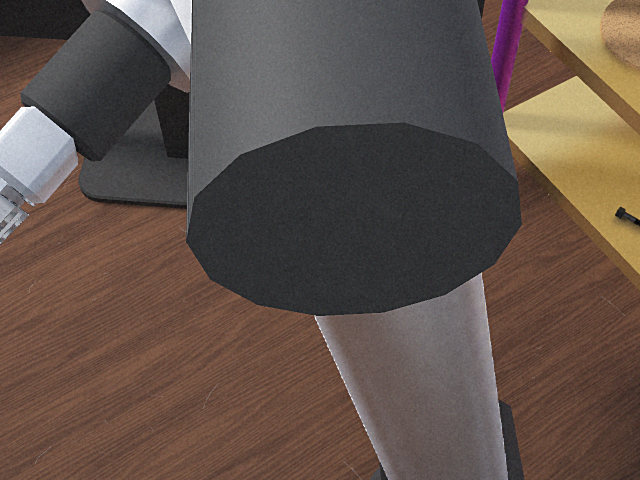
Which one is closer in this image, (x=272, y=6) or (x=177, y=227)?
(x=272, y=6)

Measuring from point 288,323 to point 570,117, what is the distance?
356 mm

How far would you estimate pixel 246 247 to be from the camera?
27.6 centimetres

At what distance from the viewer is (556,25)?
2.569 ft

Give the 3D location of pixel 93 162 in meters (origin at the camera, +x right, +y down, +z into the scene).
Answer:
(-0.222, -0.076, 0.914)

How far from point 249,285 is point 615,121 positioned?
71.7 cm

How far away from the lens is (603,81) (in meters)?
0.748

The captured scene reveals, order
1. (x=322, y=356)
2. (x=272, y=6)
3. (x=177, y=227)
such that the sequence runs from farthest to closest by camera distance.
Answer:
1. (x=177, y=227)
2. (x=322, y=356)
3. (x=272, y=6)

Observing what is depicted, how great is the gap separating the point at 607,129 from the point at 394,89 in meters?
0.732

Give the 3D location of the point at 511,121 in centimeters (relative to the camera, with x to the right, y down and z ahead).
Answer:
(19.1, -11.8, 92.6)

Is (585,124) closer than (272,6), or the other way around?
(272,6)

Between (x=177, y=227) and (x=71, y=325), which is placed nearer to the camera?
(x=71, y=325)

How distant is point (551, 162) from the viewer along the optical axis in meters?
0.897

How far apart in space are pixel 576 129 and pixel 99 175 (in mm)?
470

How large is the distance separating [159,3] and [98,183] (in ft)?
1.562

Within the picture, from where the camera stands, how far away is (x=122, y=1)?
1.462 ft

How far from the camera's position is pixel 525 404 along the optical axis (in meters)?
0.776

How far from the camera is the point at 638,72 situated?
2.466 feet

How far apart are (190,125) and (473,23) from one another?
0.092 metres

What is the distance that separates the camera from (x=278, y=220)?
266 mm

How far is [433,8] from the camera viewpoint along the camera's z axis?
0.267 meters

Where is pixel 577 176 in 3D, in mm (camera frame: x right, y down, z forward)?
(245, -60, 887)

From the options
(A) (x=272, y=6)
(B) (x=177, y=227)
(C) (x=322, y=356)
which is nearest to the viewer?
(A) (x=272, y=6)
